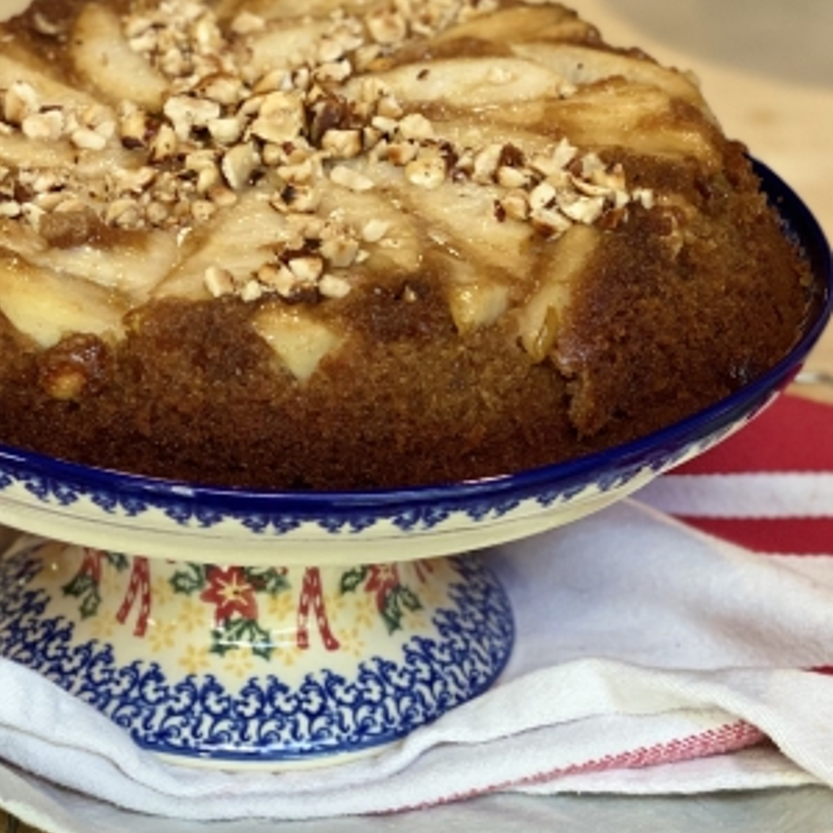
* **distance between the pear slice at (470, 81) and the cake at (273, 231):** 0.09 metres
